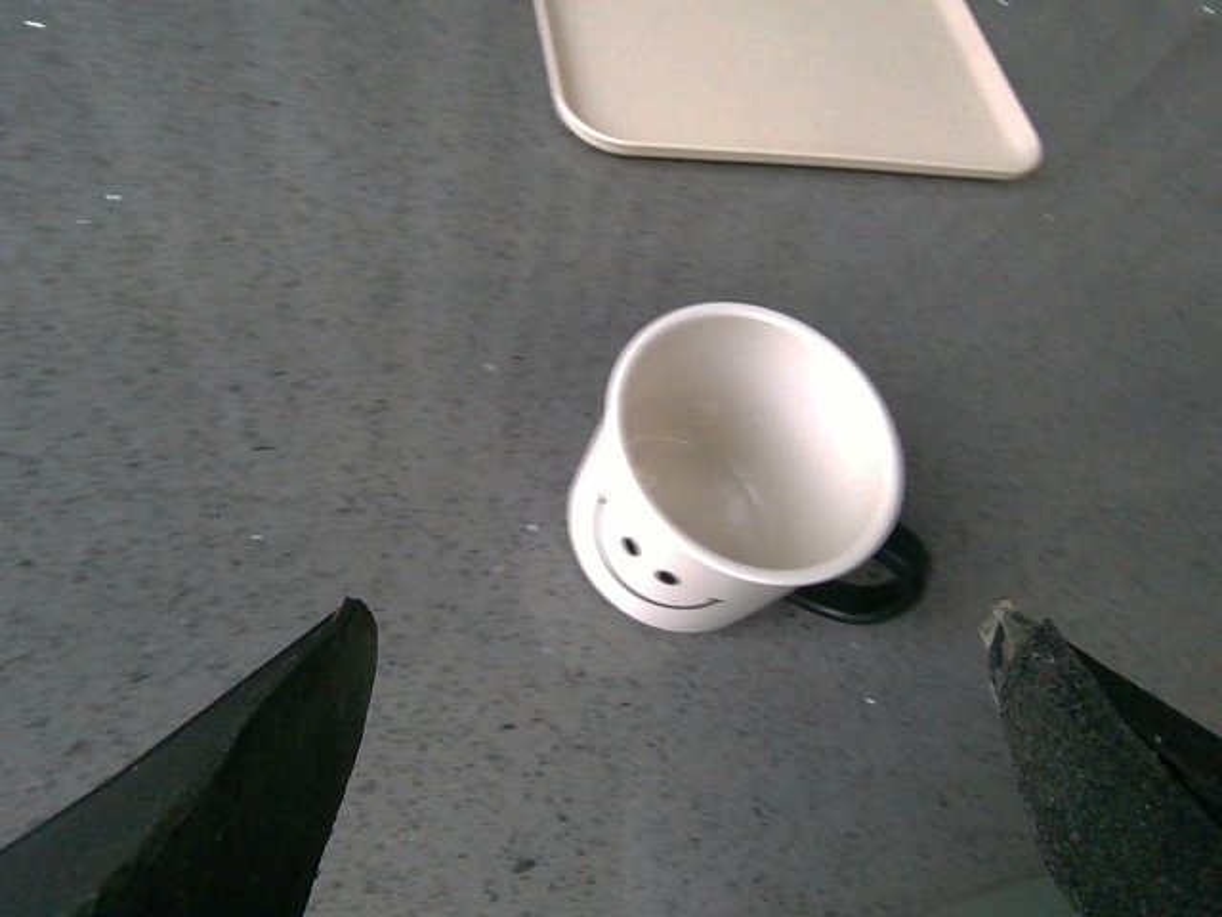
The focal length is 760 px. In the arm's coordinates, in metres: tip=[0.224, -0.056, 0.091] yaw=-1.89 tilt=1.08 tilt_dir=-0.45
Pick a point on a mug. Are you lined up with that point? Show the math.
Mug: at (739, 478)
Spot straight below the gripper: (496, 803)
Error right in the picture ~ 0.089 m
Error up in the picture ~ 0.127 m
Picture right, in the arm's axes = (cos(yaw), sin(yaw)) = (cos(-1.89), sin(-1.89)) = (-0.314, -0.949)
Picture up, in the arm's axes = (-sin(yaw), cos(yaw)) = (0.949, -0.314)
Move = error right * picture right + error up * picture up = 0.089 * (-0.314, -0.949) + 0.127 * (0.949, -0.314) = (0.093, -0.124) m
Goal = tip + move = (0.224, -0.056) + (0.093, -0.124) = (0.317, -0.180) m
Distance to move = sqrt(0.093**2 + (-0.124)**2) = 0.155 m
Lined up (within 0.02 m)? 0.155 >= 0.02, so no
